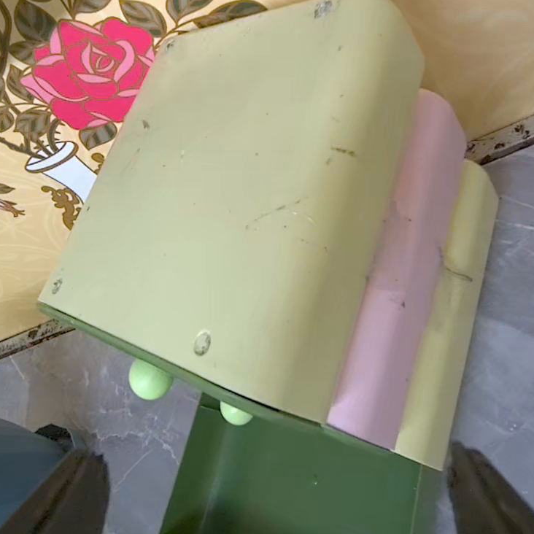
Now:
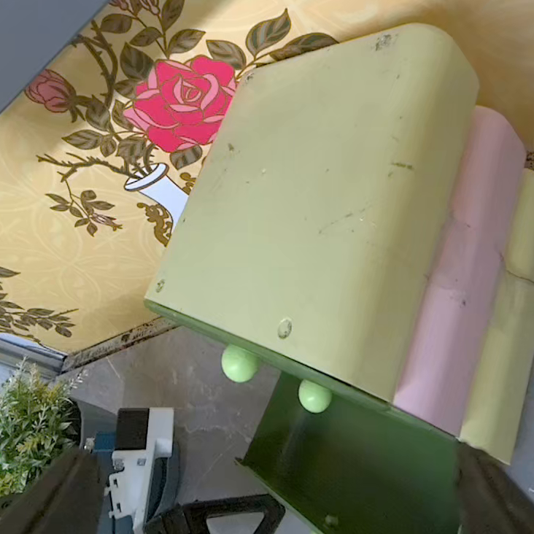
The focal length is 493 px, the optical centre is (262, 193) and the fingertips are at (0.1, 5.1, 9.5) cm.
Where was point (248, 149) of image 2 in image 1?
[166, 127]
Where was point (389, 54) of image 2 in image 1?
[329, 22]
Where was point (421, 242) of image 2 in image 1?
[361, 240]
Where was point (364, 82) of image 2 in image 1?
[301, 54]
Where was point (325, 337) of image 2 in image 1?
[248, 354]
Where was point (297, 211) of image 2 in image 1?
[219, 201]
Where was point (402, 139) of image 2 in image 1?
[343, 121]
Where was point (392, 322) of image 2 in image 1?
[327, 334]
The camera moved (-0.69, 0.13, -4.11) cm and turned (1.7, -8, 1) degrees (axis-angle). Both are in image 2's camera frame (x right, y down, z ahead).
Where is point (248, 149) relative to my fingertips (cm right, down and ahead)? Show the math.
Match in image 1: (166, 127)
Lens distortion: small
Without the rotation = (166, 127) rotated by (-1.7, 8, -1) degrees = (235, 144)
Shift in x = 235 − 248 = -13 px
Pixels from centre = 235 − 262 = -27 px
Depth = (focal length × move right − pixels from centre × move ahead) / shift = (493 × (-0.69) − (-27) × (-4.11)) / (-13) = (-340.17 − 110.97) / (-13) = -451.14 / (-13) = 34.7 cm
Right of the camera ≈ -1.0 cm
Down from the camera ≈ -2.9 cm
Offset = (right, down, depth) − fingertips = (-1.0, -2.9, 34.7) − (0.1, 5.1, 9.5) = (-1.1, -8.0, 25.2) cm
Is that point where the fingertips would close? no
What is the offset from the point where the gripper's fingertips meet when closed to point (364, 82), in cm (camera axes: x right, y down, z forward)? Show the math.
Match in image 1: (301, 54)
Lens distortion: small
Without the rotation = (301, 54) rotated by (-1.7, 8, -1) degrees = (369, 66)
Shift in y = 66 − 82 = -16 px
Pixels from centre = 66 − 193 = -127 px
Depth = (focal length × move down − pixels from centre × move ahead) / shift = (493 × 0.13 − (-127) × (-4.11)) / (-16) = (64.09 − 521.97) / (-16) = -457.88 / (-16) = 28.6 cm
Right of the camera ≈ 5.9 cm
Down from the camera ≈ -6.0 cm
Offset = (right, down, depth) − fingertips = (5.9, -6.0, 28.6) − (0.1, 5.1, 9.5) = (5.8, -11.1, 19.1) cm
Is that point where the fingertips would close? no
